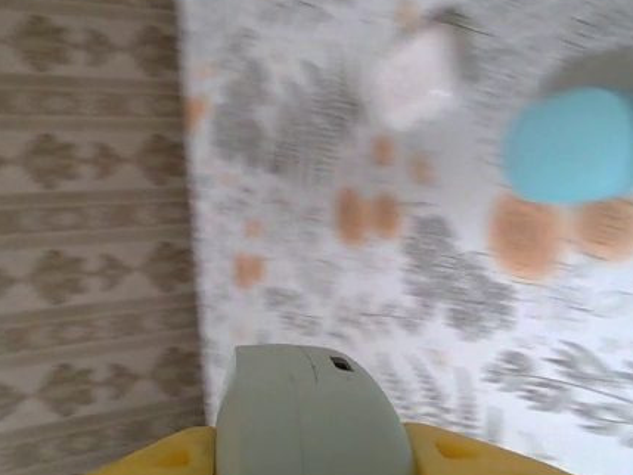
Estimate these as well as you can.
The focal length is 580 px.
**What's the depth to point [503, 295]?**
0.275 m.

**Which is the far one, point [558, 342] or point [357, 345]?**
Point [357, 345].

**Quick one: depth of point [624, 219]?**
0.219 m.

